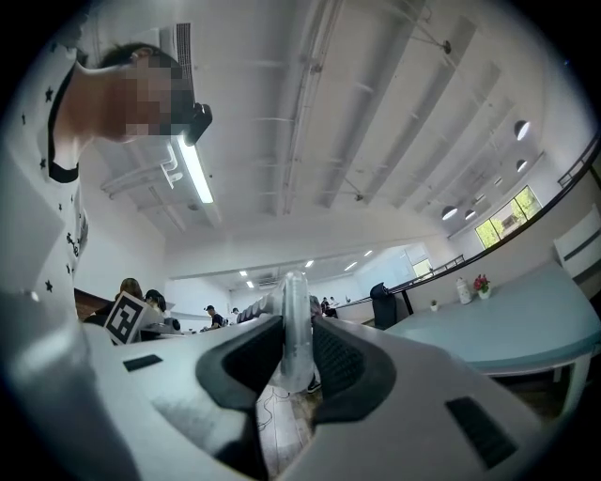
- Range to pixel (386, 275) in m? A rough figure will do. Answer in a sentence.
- The z-distance from the camera to pixel (386, 275) is 5.3 m.
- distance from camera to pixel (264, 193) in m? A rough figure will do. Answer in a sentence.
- Pixel (264, 193) has a depth from the camera of 2.6 m.
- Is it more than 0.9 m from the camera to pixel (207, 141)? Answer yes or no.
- Yes.
